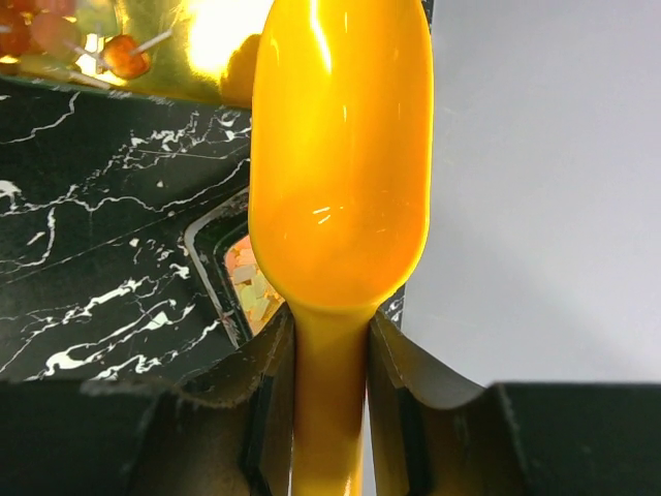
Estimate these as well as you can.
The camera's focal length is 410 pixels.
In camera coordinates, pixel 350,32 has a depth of 0.113 m.
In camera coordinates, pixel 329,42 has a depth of 0.114 m.
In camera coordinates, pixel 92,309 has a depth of 0.302 m.
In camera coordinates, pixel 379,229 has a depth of 0.122 m.
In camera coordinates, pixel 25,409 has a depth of 0.033 m.
